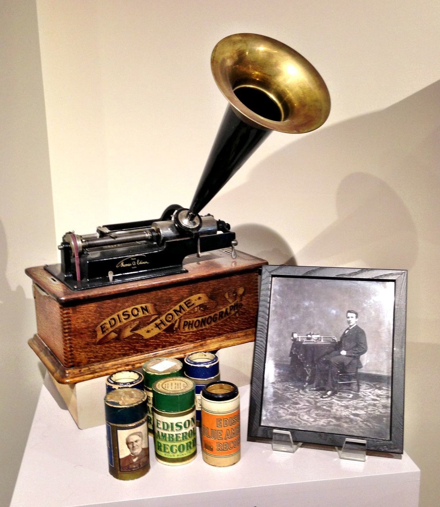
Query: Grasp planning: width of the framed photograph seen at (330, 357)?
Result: 25.7 centimeters
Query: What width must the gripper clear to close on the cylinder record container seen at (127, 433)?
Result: 5.4 centimeters
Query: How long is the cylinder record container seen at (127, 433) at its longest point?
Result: 12.2 centimeters
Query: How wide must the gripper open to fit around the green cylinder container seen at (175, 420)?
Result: 5.7 centimeters
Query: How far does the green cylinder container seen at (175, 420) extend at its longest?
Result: 11.9 centimeters
